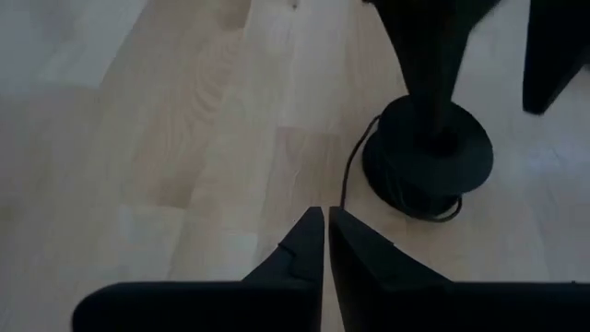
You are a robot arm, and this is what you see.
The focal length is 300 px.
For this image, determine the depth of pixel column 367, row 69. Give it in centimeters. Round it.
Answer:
24 centimeters
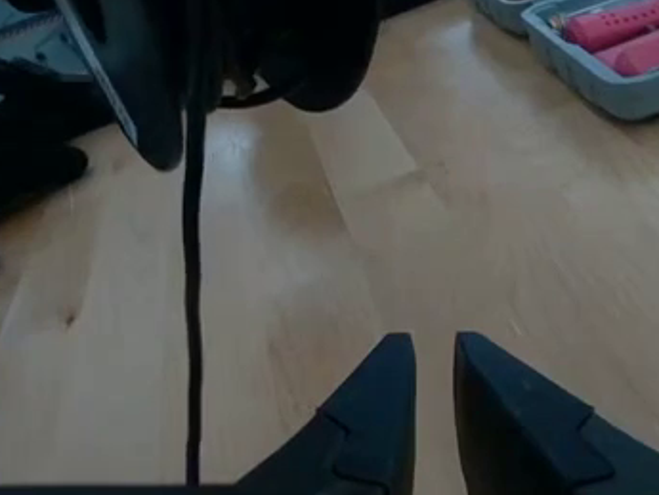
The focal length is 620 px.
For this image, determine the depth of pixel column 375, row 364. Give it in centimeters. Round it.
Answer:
9 centimeters
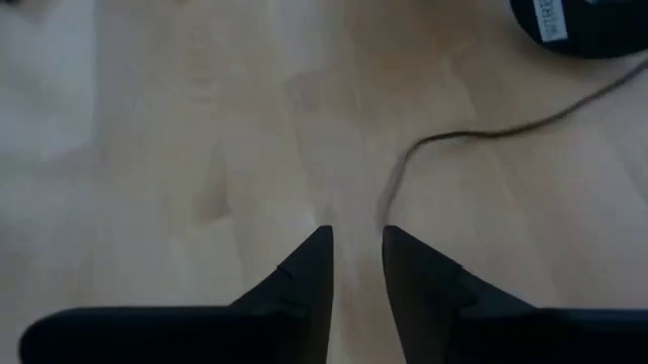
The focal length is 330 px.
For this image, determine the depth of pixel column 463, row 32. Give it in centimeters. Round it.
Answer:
16 centimeters
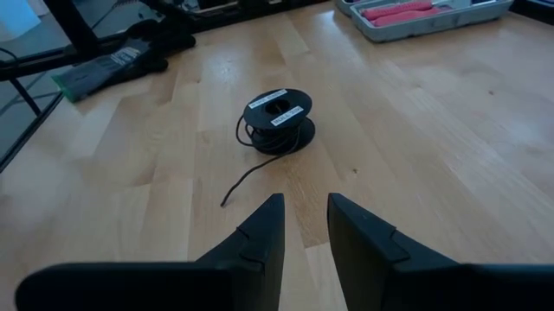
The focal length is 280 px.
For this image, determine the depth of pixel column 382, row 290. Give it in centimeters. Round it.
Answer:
6 centimeters
